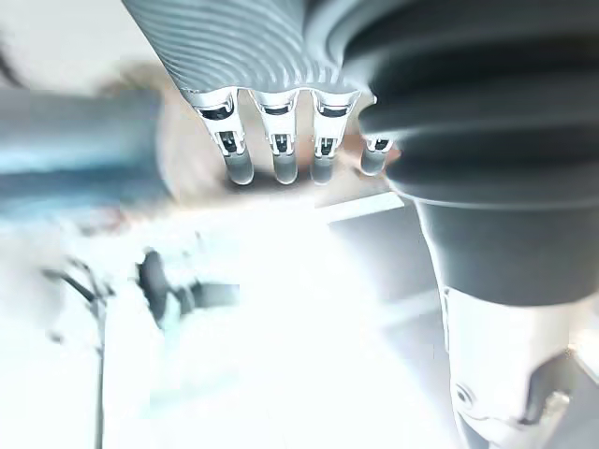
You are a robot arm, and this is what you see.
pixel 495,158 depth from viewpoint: 0.059 m
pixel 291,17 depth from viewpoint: 0.060 m
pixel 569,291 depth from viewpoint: 0.067 m
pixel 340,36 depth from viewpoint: 0.060 m
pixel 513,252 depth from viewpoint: 0.068 m
